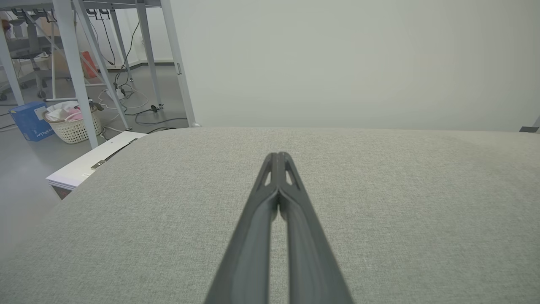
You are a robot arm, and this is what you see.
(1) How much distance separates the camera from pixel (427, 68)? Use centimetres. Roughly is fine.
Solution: 57 centimetres.
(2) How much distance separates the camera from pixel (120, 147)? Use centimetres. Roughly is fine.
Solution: 78 centimetres.
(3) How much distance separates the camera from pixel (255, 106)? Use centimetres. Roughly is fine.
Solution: 70 centimetres.
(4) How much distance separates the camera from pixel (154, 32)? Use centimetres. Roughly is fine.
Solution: 248 centimetres.
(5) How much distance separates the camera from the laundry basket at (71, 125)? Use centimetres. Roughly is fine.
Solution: 110 centimetres.
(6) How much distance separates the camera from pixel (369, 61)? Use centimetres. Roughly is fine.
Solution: 58 centimetres.
